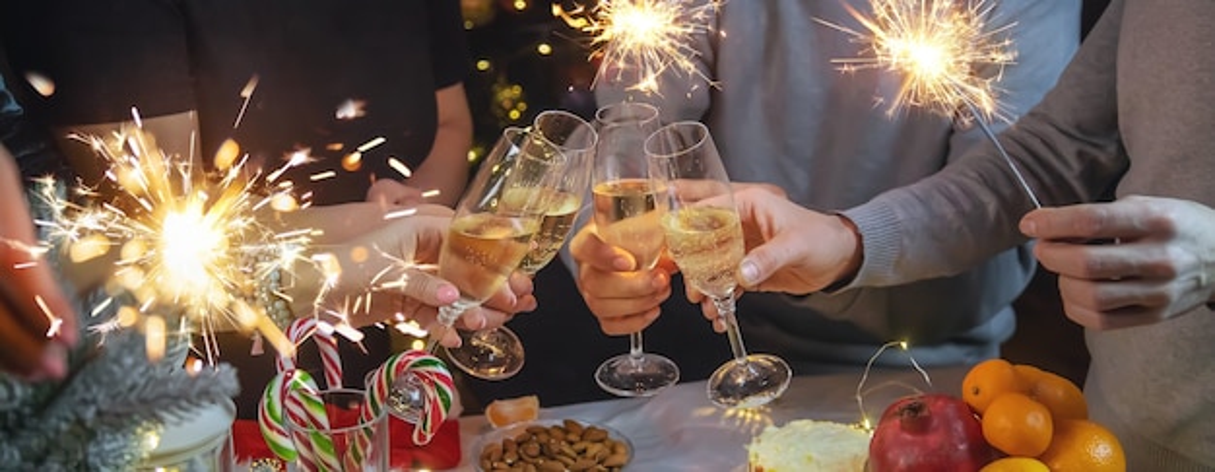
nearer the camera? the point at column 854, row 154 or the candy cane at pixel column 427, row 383 candy cane at pixel column 427, row 383
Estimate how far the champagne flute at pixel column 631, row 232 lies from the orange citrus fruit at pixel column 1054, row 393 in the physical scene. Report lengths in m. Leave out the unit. 0.34
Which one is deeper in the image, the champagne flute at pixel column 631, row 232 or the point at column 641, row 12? point at column 641, row 12
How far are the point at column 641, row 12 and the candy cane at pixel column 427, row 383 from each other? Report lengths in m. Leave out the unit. 0.51
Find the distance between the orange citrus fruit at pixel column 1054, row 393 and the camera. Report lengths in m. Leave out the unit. 1.19
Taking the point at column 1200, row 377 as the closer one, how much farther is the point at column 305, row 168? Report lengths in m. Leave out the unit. 0.41
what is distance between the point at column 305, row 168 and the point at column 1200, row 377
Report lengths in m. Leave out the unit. 0.85
